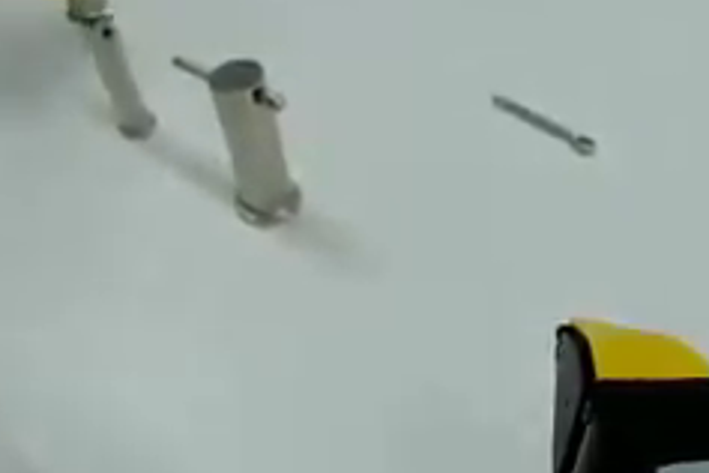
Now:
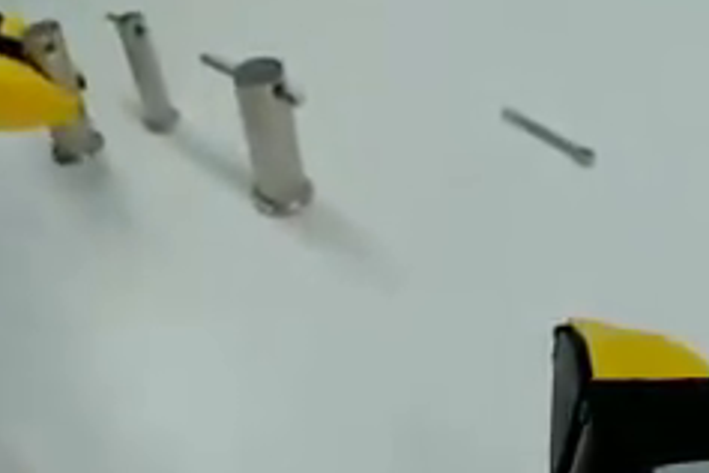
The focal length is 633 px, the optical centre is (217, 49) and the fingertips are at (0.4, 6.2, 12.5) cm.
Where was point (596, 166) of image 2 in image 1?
[595, 154]
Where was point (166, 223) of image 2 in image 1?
[148, 229]
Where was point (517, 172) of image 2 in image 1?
[510, 164]
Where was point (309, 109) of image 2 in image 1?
[289, 111]
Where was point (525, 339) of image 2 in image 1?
[521, 334]
